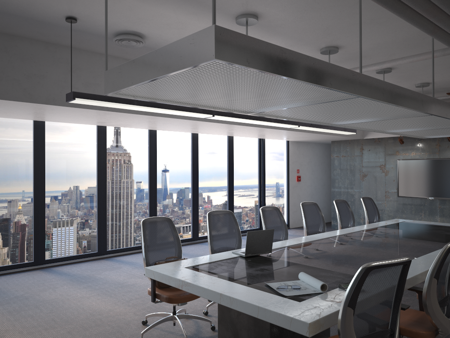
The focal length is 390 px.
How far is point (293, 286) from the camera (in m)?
3.05
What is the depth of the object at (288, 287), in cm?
301.8
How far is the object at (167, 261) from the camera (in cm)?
413.9
